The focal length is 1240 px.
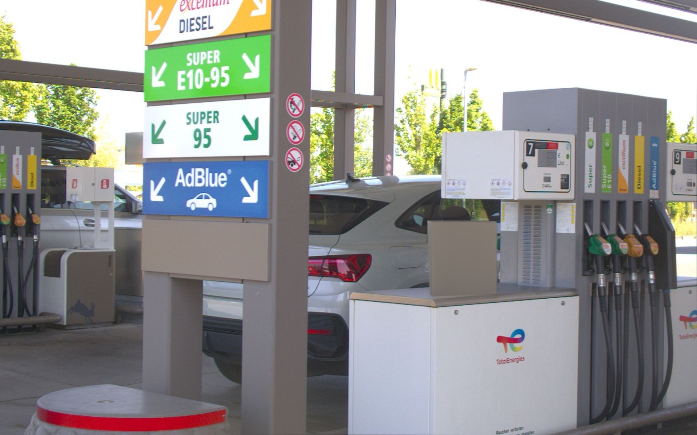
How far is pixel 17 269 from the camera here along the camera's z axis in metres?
12.6

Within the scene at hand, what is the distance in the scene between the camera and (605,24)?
7923 millimetres

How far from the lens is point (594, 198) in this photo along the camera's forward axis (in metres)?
6.81

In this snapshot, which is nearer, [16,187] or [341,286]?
[341,286]

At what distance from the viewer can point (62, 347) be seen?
37.0 feet

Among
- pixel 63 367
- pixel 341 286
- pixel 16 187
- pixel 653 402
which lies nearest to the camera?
pixel 653 402

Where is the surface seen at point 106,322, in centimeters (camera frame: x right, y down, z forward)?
(-249, 113, 1289)

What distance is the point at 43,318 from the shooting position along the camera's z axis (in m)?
12.1

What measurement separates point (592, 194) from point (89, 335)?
6.74 metres

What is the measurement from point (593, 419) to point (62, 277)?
7349 millimetres

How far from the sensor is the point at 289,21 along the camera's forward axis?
4988 mm

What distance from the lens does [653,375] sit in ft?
23.3

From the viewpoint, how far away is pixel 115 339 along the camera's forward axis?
1188 cm

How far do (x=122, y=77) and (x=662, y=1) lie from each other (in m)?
7.09

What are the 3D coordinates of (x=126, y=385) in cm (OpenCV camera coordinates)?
(-166, 129, 938)

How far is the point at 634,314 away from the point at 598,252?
47 cm

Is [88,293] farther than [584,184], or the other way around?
[88,293]

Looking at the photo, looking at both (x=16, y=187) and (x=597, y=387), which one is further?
(x=16, y=187)

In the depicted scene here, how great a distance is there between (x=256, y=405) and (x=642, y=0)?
339 centimetres

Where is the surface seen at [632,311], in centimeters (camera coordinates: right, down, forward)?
(161, 55, 698)

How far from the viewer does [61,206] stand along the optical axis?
1437cm

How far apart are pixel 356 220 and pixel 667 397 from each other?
7.26ft

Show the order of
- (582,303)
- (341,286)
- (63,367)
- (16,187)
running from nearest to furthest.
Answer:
(582,303), (341,286), (63,367), (16,187)
